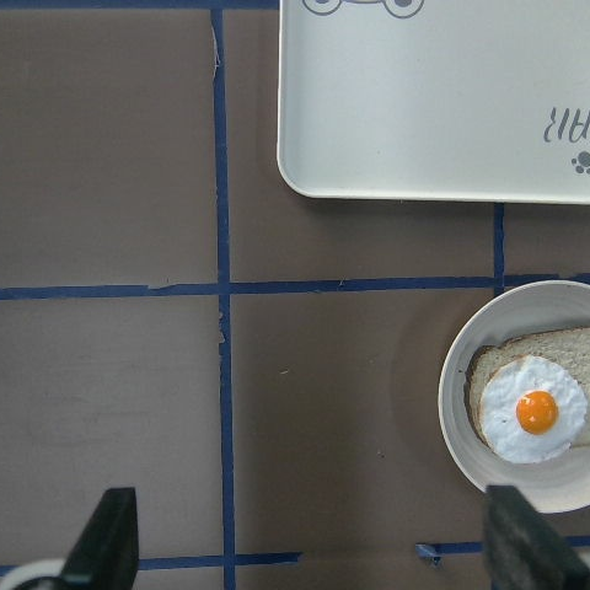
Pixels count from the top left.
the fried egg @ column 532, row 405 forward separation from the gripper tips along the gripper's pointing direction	31 cm
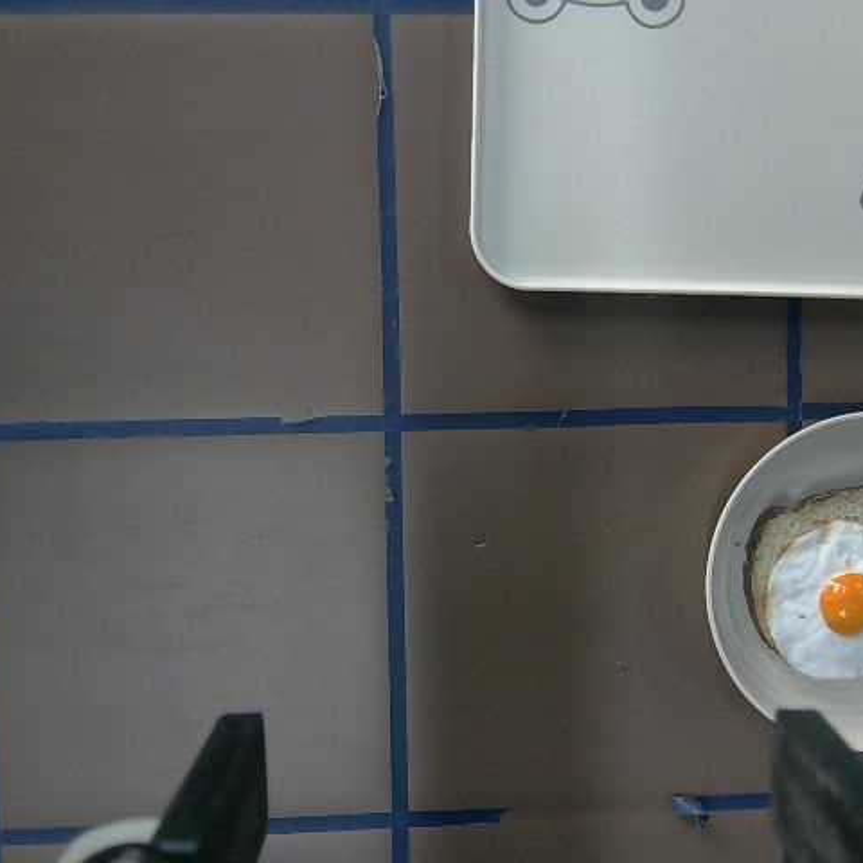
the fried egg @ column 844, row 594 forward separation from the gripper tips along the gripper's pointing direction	31 cm
